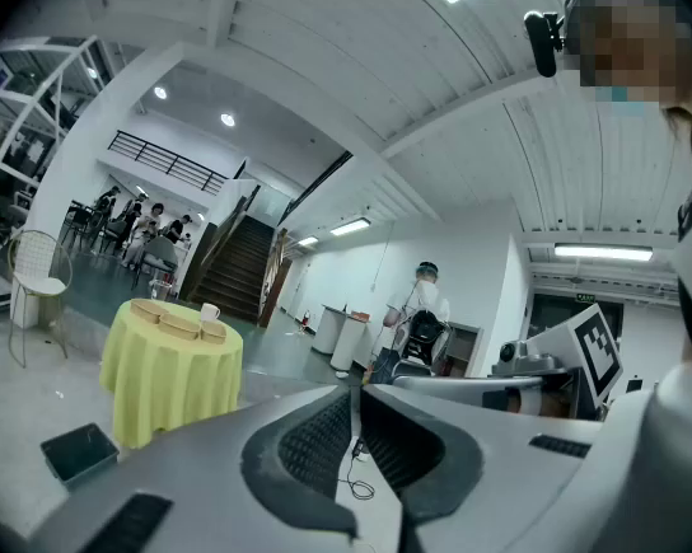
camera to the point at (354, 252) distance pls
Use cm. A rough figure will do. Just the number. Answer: 405
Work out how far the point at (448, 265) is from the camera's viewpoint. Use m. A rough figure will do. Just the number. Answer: 2.13
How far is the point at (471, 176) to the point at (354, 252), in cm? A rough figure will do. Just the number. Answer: 265
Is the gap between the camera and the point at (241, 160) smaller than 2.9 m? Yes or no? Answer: No.
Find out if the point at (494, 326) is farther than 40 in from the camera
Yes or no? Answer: Yes.
